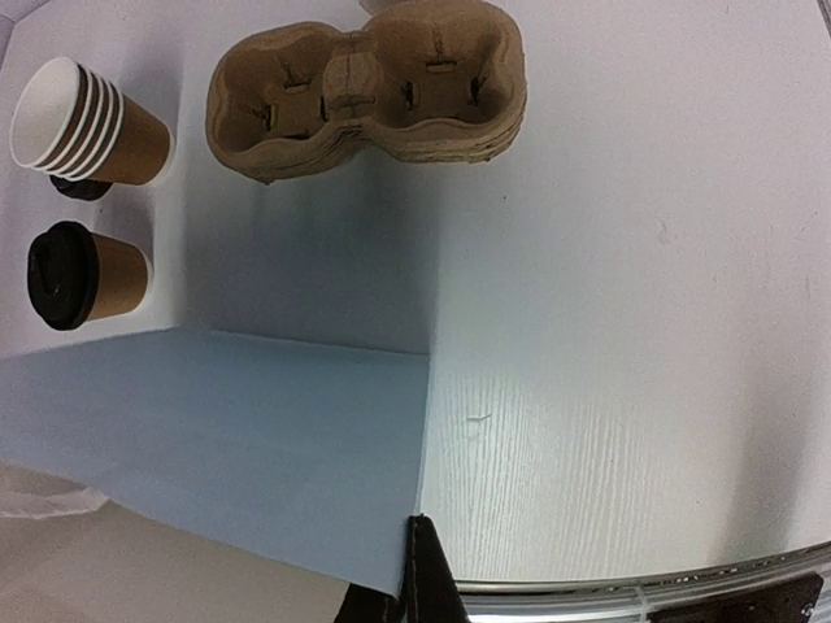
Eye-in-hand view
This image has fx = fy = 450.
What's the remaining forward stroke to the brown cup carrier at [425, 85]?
261 millimeters
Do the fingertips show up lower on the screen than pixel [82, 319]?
yes
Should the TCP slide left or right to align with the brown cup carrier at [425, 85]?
right
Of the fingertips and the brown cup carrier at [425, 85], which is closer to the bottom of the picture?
the fingertips
